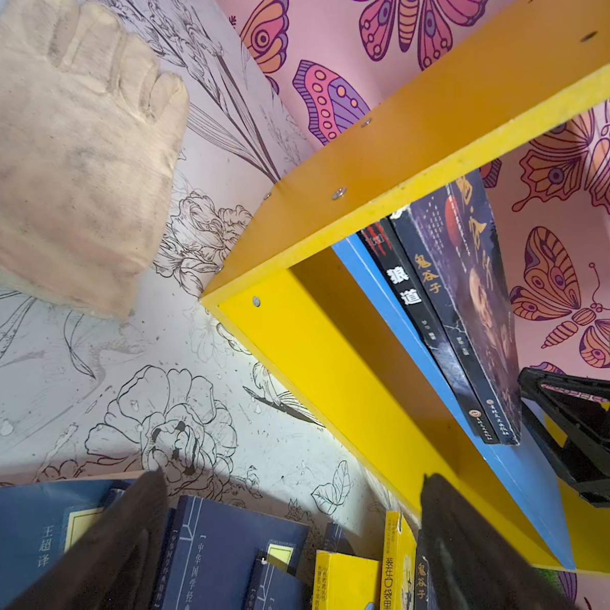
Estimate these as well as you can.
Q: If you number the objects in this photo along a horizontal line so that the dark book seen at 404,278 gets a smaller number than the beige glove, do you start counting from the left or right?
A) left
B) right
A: B
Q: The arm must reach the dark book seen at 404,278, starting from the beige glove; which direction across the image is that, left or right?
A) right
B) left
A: A
